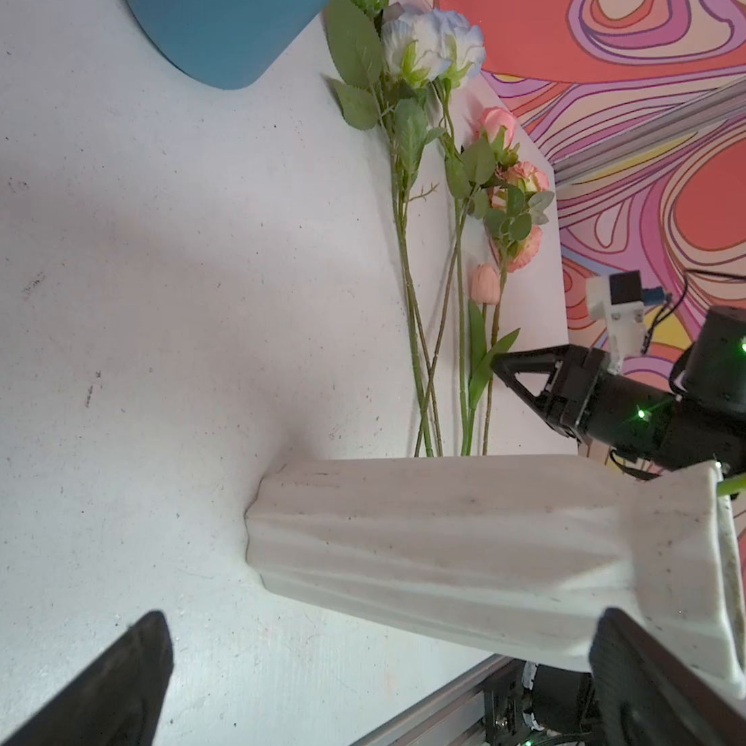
Between the blue vase seen at (x=222, y=25) and the toppled white vase seen at (x=476, y=551), which would min() with key set to pixel x return, the blue vase seen at (x=222, y=25) or the toppled white vase seen at (x=476, y=551)? Format: JSON
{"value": "the blue vase"}

Suppose the blue vase seen at (x=222, y=25) gets flicked horizontally so it crosses the whole picture before leaving. Does it go left or right? Format: JSON
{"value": "right"}

Sorting the toppled white vase seen at (x=476, y=551) and the blue vase seen at (x=222, y=25) by pixel row counted from the top, largest first, which ends up first in the list: the toppled white vase seen at (x=476, y=551) or the blue vase seen at (x=222, y=25)? Format: JSON
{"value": "the toppled white vase"}

